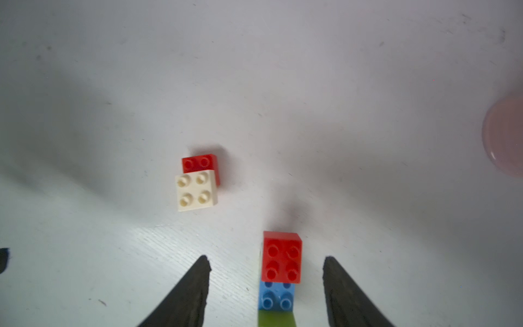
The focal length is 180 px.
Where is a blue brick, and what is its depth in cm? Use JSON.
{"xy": [276, 293], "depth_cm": 16.1}
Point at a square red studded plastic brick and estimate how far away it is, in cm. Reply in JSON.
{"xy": [282, 244], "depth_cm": 14.7}
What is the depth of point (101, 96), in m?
0.20
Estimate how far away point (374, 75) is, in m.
0.22
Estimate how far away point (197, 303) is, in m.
0.08
